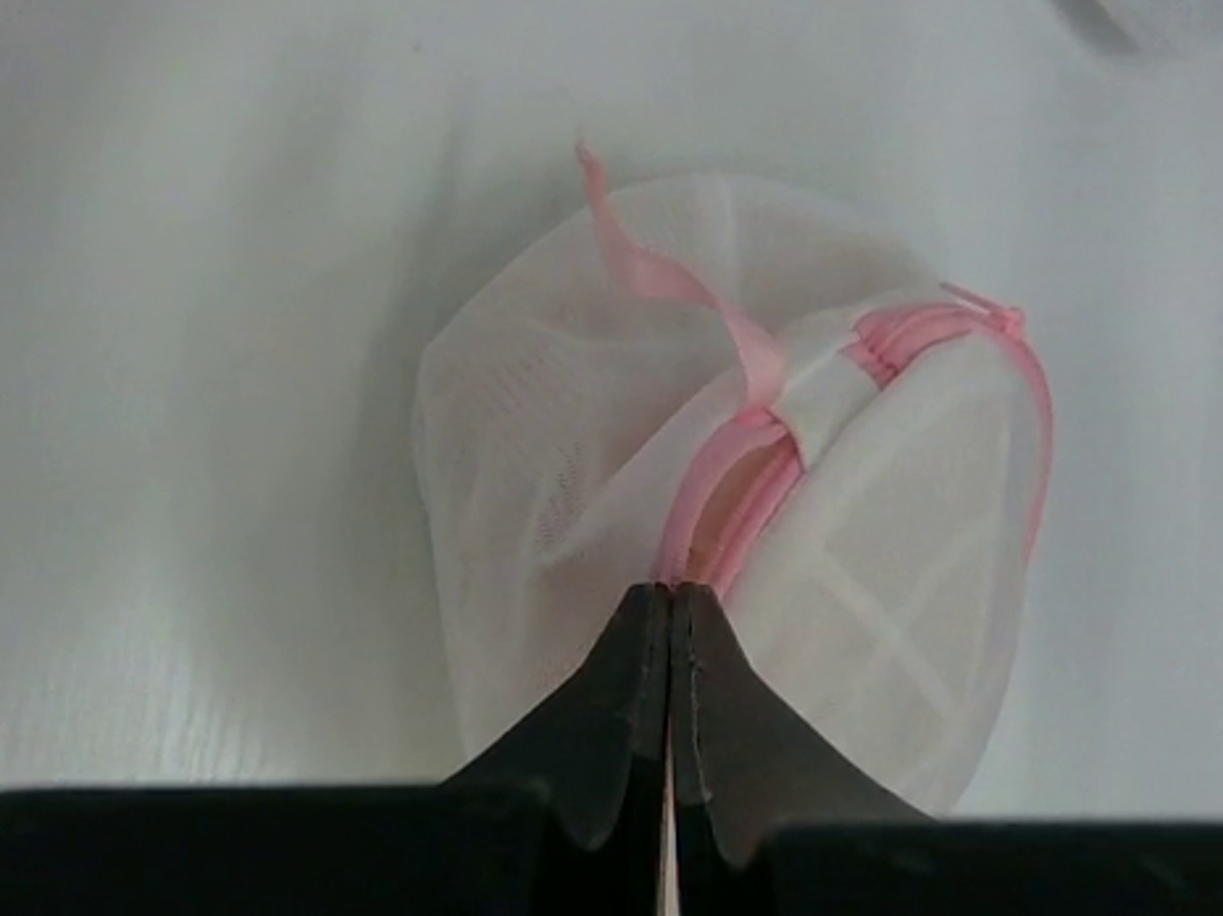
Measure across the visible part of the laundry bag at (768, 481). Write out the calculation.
True size ≈ 13.7 cm
Edge pixels: (416, 437), (1039, 516)
Size in the image = √((1039 - 416)² + (516 - 437)²) = 628 px
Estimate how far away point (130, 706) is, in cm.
19.8
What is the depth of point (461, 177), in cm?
24.1
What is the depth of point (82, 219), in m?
0.191
